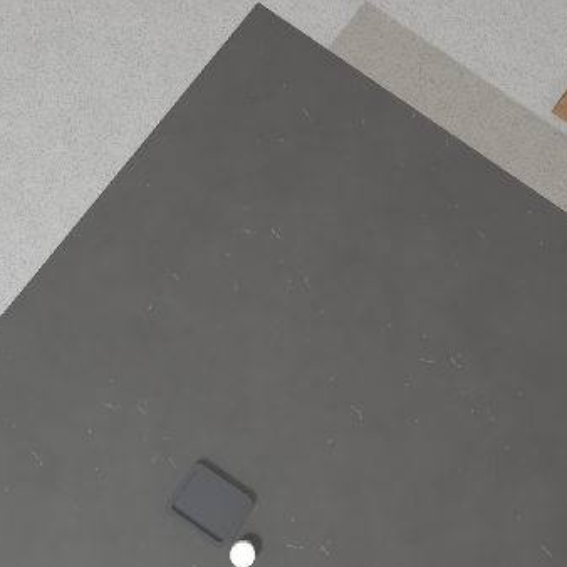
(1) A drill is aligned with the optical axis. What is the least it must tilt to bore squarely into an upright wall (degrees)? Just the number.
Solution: 77
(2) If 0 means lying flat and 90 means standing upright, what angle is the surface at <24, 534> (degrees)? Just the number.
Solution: 0
